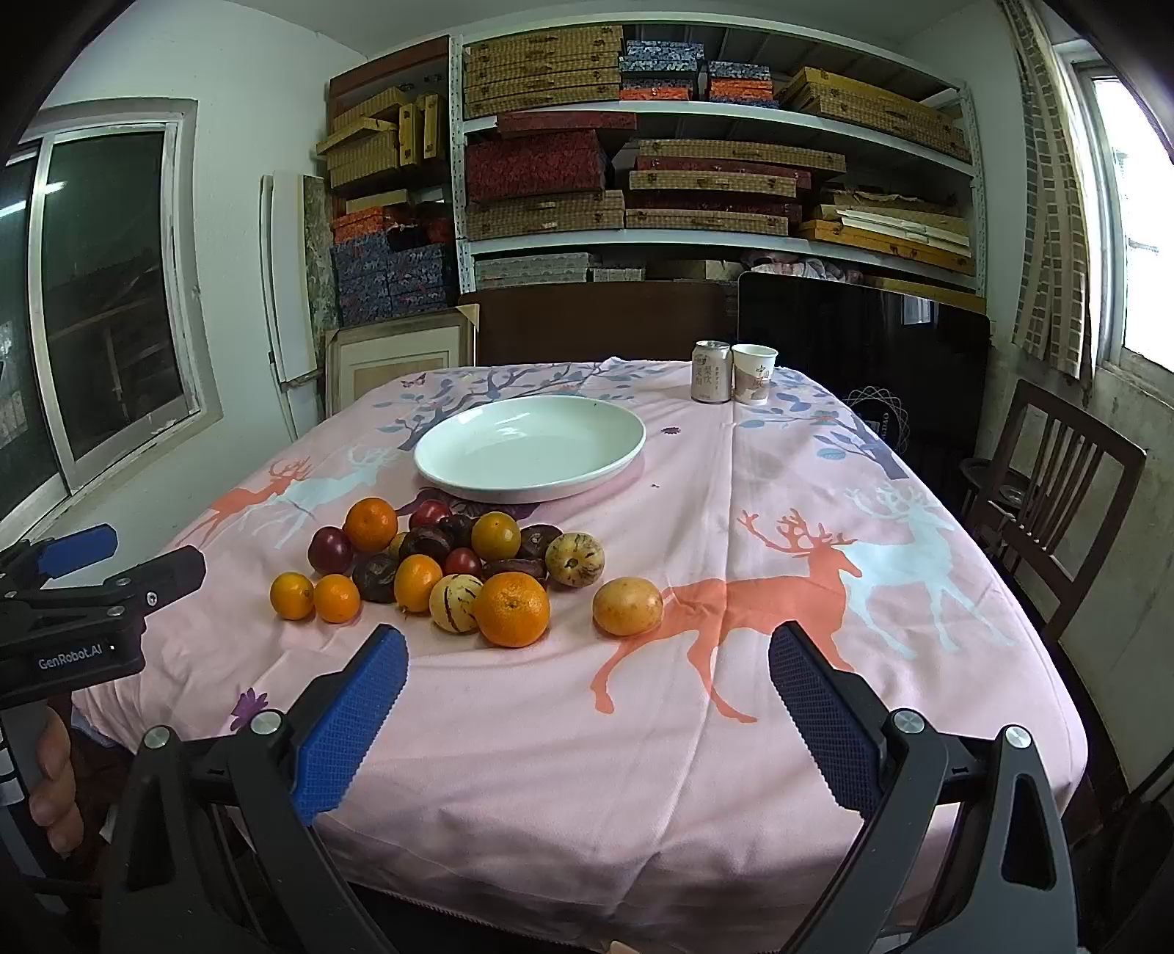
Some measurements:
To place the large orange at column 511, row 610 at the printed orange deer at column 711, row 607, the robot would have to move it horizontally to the right in the image.
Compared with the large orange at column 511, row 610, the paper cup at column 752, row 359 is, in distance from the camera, farther.
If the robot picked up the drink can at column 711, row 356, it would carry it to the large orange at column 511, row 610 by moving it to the left in the frame.
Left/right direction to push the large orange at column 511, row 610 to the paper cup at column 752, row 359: right.
